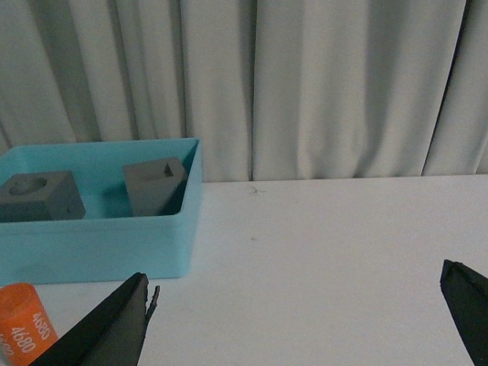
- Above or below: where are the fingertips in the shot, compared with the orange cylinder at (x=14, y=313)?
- above
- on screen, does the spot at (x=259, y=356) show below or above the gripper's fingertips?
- below
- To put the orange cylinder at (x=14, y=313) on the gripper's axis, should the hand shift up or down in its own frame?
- down
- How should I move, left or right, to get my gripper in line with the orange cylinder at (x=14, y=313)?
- left
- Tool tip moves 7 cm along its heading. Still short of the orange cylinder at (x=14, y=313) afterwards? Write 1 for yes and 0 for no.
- 1
